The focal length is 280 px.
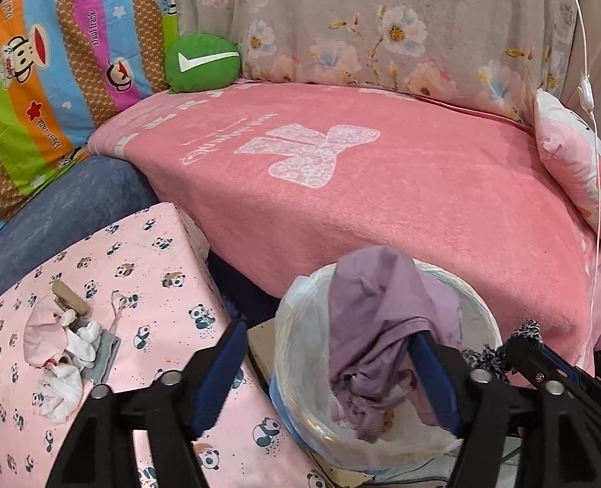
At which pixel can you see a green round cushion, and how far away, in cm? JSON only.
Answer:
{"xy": [203, 63], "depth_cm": 93.8}

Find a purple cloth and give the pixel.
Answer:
(379,310)

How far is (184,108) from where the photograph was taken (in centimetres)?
79.0

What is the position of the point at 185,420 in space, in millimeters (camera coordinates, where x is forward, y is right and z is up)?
(63, -35, -50)

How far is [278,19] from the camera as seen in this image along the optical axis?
77.7 centimetres

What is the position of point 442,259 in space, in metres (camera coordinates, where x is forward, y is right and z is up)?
(0.308, 0.175, -0.019)

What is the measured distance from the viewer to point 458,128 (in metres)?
0.571

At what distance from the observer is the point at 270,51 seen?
90.2cm

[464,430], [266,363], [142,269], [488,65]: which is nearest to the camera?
[464,430]

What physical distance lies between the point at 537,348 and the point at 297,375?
0.209m

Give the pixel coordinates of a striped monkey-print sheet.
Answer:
(39, 83)

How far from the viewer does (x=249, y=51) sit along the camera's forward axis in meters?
0.938

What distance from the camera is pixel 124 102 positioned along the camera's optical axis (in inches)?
33.28

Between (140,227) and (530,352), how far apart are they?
1.762 ft

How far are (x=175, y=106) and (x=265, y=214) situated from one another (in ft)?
2.352

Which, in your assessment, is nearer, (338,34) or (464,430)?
(464,430)

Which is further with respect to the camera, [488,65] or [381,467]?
[488,65]

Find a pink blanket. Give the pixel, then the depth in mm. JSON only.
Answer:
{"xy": [366, 190], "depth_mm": 397}

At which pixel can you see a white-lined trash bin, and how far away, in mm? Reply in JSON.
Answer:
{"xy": [477, 310], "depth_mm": 272}

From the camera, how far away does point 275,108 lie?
700 mm

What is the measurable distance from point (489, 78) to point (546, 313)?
71.8 cm

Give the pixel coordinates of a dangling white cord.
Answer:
(598, 203)

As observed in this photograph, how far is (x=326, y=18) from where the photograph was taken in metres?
0.701
